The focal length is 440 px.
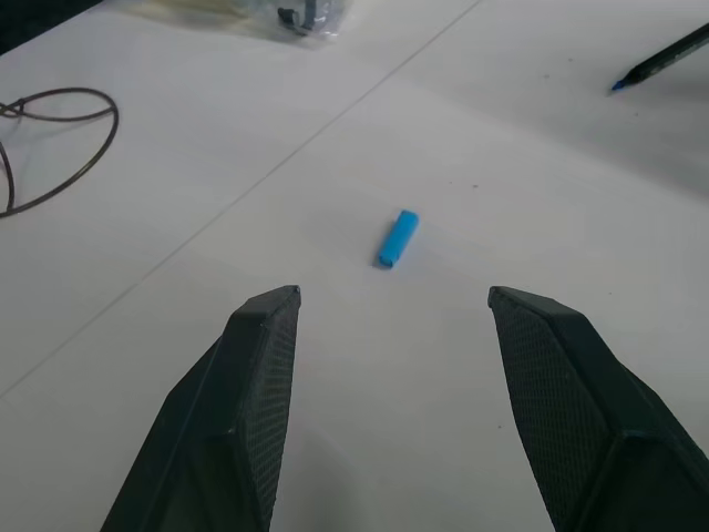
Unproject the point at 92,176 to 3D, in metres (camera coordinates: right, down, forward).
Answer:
(-0.194, -0.067, 0.320)

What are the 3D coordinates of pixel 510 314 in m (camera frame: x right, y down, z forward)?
(0.032, 0.010, 0.091)

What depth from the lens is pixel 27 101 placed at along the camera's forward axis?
39.7 cm

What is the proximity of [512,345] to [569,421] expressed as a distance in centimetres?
2.6

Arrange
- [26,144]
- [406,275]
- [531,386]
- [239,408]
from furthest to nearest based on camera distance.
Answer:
[26,144] → [406,275] → [531,386] → [239,408]

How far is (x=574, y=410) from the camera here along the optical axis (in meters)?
0.07

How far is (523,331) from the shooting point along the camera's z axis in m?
0.09

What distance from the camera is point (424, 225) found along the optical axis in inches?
9.54

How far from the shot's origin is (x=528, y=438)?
0.08m

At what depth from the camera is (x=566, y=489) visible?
68mm

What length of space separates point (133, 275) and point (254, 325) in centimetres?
21.9

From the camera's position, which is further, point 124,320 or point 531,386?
point 124,320

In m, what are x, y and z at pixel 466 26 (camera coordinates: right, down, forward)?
(0.092, -0.199, 0.359)

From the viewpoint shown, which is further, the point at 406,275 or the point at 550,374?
the point at 406,275

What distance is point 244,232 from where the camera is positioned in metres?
0.26

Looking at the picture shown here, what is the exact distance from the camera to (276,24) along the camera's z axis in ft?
1.28

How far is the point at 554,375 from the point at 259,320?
50 millimetres

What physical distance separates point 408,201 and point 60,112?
330 millimetres

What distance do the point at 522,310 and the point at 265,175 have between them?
0.24m

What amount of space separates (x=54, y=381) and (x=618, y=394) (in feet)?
0.86

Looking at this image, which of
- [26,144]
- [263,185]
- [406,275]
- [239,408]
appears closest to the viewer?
[239,408]

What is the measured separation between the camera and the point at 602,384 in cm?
6.3

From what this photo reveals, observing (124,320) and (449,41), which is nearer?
(124,320)
